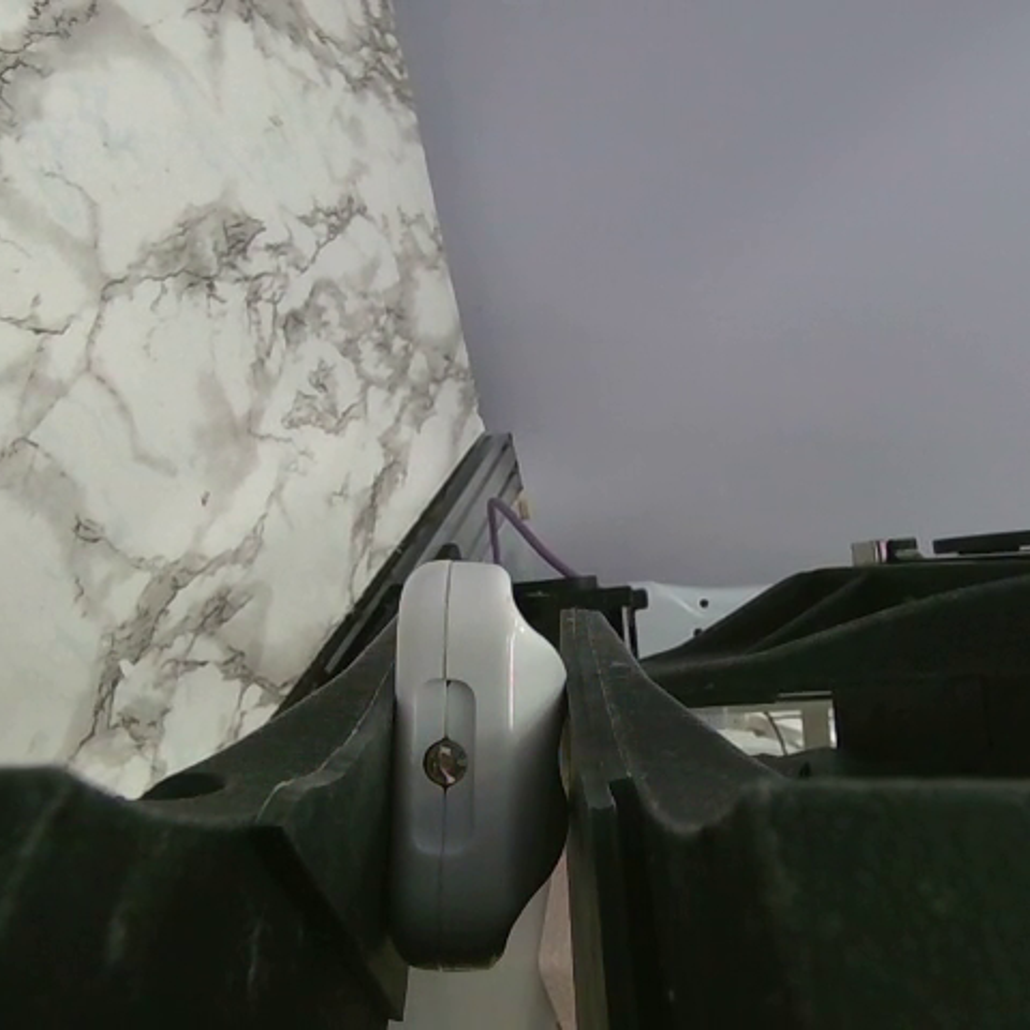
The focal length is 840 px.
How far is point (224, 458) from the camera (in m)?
0.372
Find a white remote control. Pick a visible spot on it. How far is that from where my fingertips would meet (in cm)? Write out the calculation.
Where the fingertips would meet: pixel (506, 631), depth ≈ 14.9 cm
White remote control: pixel (477, 784), depth ≈ 9.7 cm
Ahead = object depth - fingertip depth = 9.7 - 14.9 = -5.2 cm
Right of the fingertips ≈ -0.1 cm
Down from the fingertips ≈ 1.1 cm
Distance = √(ahead² + right² + down²) = √((-5.2)² + (-0.1)² + 1.1²) = 5.3 cm
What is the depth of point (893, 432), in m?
0.742
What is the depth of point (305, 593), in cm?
43.1
